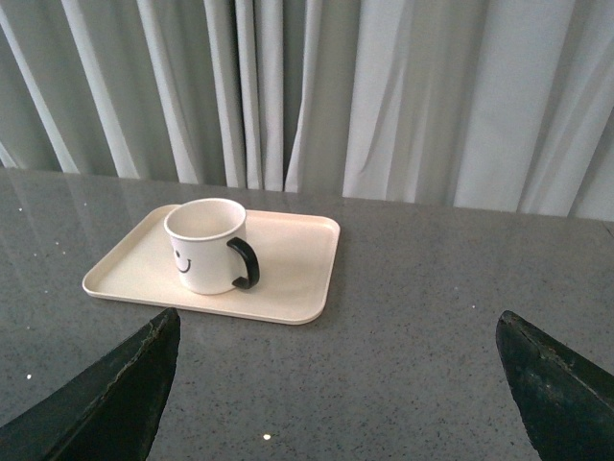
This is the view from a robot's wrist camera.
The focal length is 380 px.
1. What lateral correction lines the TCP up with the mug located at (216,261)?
0.111 metres to the left
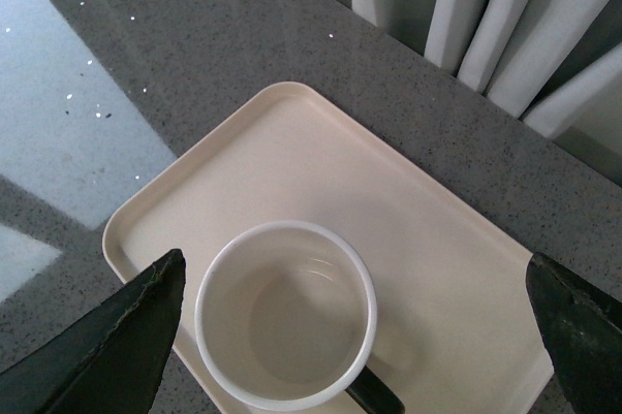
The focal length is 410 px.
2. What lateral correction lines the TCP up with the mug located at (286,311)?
0.034 metres to the left
